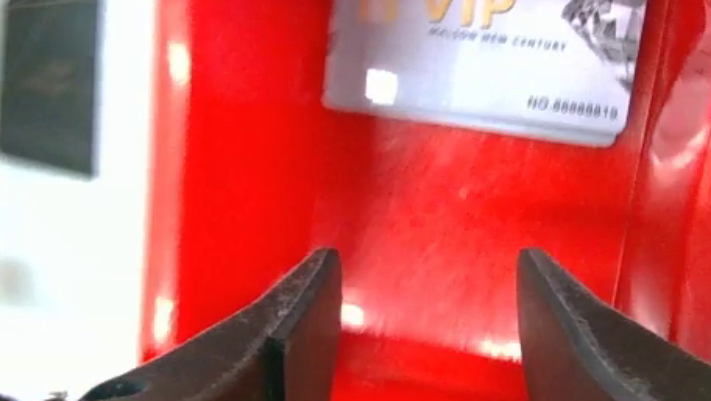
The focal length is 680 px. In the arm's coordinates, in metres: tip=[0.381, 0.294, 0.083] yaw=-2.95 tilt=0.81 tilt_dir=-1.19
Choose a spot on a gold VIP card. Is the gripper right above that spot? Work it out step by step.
Gold VIP card: at (488, 5)
Spot straight below the gripper: (470, 220)
Error right in the image ≈ 0.006 m
Error up in the image ≈ 0.063 m
Image right, in the arm's axes = (cos(yaw), sin(yaw)) = (cos(-2.95), sin(-2.95)) = (-0.982, -0.190)
Image up, in the arm's axes = (-sin(yaw), cos(yaw)) = (0.190, -0.982)
Move = error right × image right + error up × image up = 0.006 × (-0.982, -0.190) + 0.063 × (0.190, -0.982) = (0.006, -0.063) m
Goal = tip + move = (0.381, 0.294) + (0.006, -0.063) = (0.387, 0.231) m
Distance to move = √(0.006² + (-0.063)²) = 0.063 m
Lined up (within 0.02 m)? 0.063 ≥ 0.02, so no
